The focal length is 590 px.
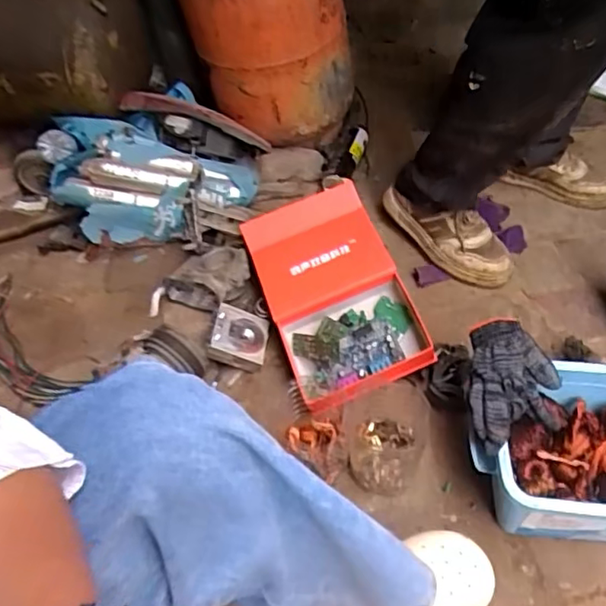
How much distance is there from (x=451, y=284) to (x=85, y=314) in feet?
2.10

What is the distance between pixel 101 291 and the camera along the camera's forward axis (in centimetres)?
109.2

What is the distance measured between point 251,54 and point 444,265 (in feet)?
1.73

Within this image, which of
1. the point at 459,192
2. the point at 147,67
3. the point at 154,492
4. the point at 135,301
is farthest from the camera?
the point at 147,67

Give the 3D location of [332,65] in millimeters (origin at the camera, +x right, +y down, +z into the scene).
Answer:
(58, -466, 1118)

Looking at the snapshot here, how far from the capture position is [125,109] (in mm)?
1134

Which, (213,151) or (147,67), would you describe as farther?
(147,67)

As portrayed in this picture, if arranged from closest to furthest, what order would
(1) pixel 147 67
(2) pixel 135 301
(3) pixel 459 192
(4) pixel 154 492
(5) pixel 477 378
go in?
(4) pixel 154 492 < (5) pixel 477 378 < (3) pixel 459 192 < (2) pixel 135 301 < (1) pixel 147 67

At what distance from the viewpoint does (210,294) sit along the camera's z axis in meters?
1.03

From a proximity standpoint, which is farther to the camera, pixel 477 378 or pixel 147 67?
pixel 147 67

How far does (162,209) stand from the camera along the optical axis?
3.602ft

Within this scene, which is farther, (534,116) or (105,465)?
(534,116)

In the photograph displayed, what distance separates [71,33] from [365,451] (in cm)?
85.4

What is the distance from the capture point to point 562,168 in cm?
110.8

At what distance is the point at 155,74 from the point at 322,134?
538 mm

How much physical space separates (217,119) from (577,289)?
723 millimetres

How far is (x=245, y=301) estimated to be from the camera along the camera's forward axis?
1.03 metres

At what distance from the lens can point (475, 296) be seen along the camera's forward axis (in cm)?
102.1

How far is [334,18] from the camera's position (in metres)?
1.07

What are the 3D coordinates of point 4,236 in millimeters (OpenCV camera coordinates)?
(-555, -130, 1168)

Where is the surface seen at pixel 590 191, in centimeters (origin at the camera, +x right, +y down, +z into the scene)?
(57.2, -22.2, 110.8)

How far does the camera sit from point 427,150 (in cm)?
100.7

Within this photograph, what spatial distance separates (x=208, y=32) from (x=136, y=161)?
0.27 metres
